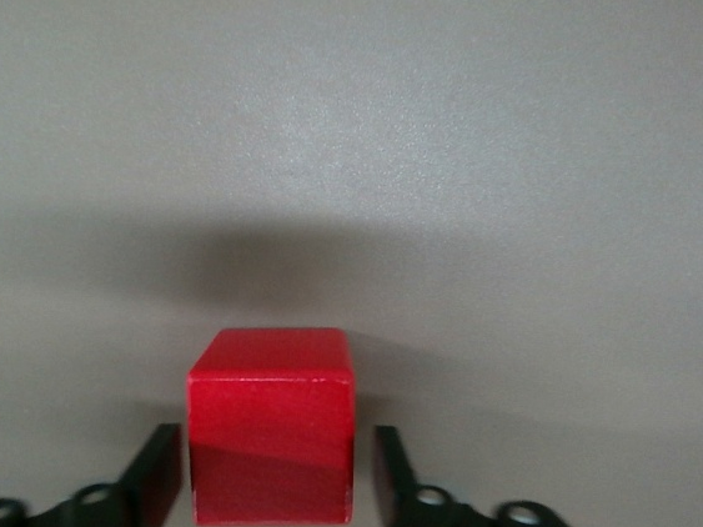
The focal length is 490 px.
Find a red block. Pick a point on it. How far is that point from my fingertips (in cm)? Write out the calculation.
Where the fingertips would meet: at (276, 448), depth ≈ 16.4 cm
Red block: at (269, 390), depth ≈ 13.4 cm
Forward = object depth − fingertip depth = 13.4 − 16.4 = -3.0 cm
Right of the fingertips ≈ 0.0 cm
Down from the fingertips ≈ -2.8 cm
Total distance = √(forward² + right² + down²) = √((-3.0)² + 0.0² + (-2.8)²) = 4.1 cm
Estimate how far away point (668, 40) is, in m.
0.163
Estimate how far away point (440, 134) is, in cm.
16.9
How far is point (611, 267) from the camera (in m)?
0.175
